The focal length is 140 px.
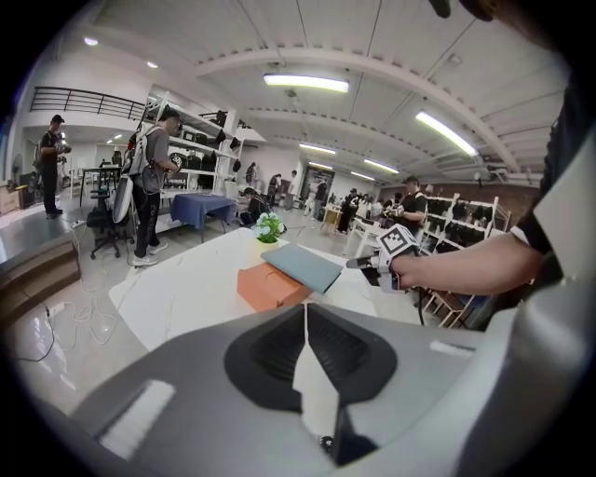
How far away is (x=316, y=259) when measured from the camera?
457 mm

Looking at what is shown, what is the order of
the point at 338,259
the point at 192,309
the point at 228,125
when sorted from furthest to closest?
the point at 228,125, the point at 338,259, the point at 192,309

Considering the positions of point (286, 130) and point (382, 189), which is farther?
point (382, 189)

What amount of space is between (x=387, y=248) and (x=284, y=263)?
273 millimetres

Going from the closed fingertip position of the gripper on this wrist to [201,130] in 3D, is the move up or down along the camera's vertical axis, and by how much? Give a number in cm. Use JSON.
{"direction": "up", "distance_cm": 212.0}

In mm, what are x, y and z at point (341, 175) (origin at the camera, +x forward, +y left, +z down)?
(4845, -1499, -2290)

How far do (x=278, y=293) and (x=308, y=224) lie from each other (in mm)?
4133

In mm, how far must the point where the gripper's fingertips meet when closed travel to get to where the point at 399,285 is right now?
293

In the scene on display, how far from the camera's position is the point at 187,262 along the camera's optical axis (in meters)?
0.39

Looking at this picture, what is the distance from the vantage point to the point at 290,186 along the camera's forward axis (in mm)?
5176

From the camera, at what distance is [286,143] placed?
479.0cm

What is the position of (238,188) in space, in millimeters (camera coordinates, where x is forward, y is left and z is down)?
(3163, 1510, -1191)

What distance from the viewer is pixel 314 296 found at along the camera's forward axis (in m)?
0.42

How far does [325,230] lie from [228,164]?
3.27m

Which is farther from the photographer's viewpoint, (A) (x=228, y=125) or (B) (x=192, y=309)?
(A) (x=228, y=125)

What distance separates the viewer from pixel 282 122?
3.40 metres

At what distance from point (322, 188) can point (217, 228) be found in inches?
144.49

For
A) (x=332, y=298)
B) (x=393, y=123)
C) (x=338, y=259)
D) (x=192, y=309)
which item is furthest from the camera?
(x=393, y=123)

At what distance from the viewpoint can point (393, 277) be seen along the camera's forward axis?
29.7 cm

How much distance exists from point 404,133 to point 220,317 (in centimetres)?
400.0

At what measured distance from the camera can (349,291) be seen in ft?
1.59

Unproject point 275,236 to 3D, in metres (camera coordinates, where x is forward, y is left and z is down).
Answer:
(0.517, 0.095, -0.004)

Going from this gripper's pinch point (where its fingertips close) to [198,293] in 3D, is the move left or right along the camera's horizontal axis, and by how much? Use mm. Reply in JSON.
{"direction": "left", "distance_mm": 271}

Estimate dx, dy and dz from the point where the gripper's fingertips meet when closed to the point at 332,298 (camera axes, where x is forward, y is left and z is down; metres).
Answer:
(0.317, -0.096, 0.145)

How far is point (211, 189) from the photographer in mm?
3083

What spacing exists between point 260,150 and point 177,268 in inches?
238.66

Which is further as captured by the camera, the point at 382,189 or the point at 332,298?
the point at 382,189
